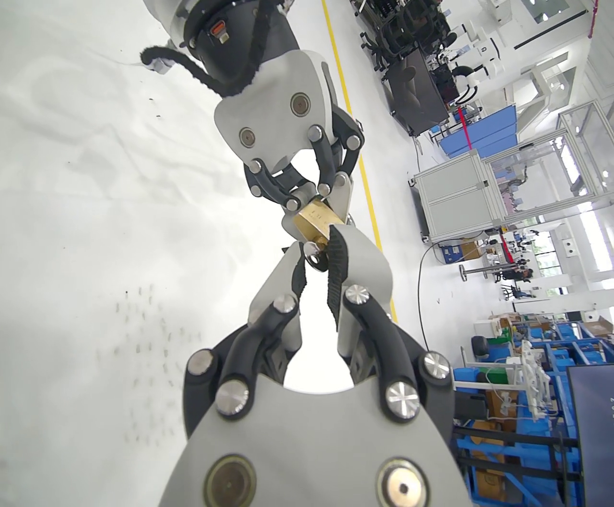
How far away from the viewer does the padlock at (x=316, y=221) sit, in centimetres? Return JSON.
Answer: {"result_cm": 15.0}
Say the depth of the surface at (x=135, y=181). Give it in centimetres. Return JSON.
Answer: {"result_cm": 24.3}
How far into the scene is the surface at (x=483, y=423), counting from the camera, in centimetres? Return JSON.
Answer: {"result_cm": 179.7}
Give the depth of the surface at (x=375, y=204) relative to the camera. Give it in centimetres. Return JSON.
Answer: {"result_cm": 221.4}
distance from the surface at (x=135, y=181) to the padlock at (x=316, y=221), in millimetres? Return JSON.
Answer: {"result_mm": 222}
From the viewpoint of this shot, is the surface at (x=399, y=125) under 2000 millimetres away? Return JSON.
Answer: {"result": false}
